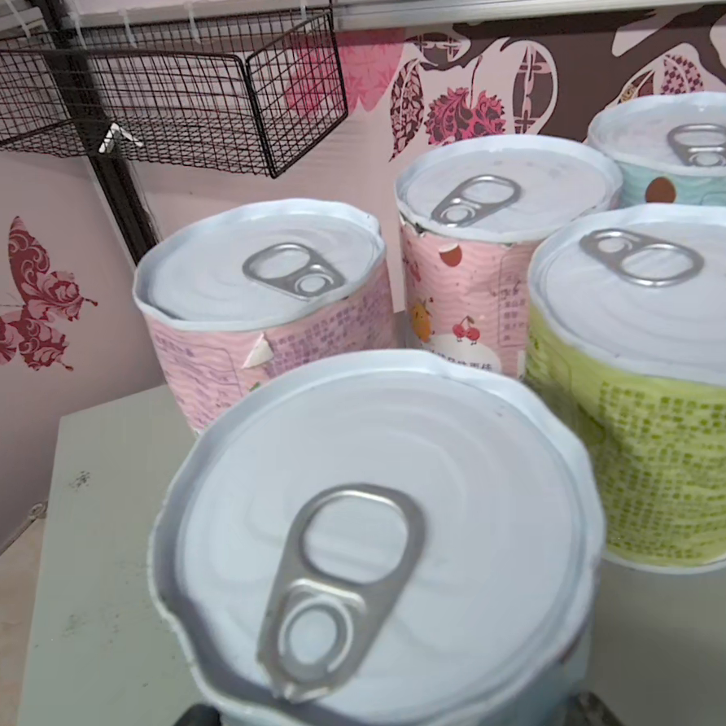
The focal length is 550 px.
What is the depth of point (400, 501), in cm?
8.7
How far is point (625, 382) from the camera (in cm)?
11.5
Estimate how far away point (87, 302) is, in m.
0.76
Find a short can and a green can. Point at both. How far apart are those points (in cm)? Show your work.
Short can: at (263, 290), depth ≈ 15.1 cm
Green can: at (697, 338), depth ≈ 11.7 cm
Difference in the image plane ≈ 10.2 cm
Depth difference = 15.1 − 11.7 = 3.4 cm
Straight-line distance = √(difference in the image plane² + depth difference²) = √(10.2² + 3.4²) = 10.8 cm
